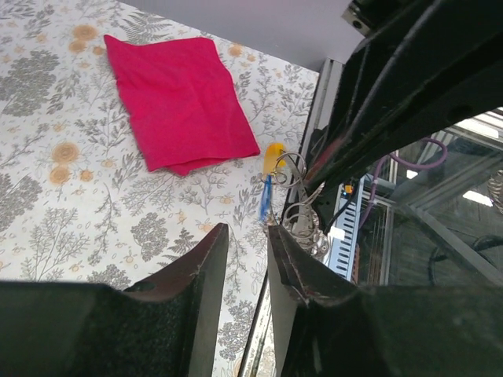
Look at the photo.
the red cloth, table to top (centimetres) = 3.2
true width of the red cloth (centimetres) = 20.7
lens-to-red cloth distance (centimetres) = 53.4
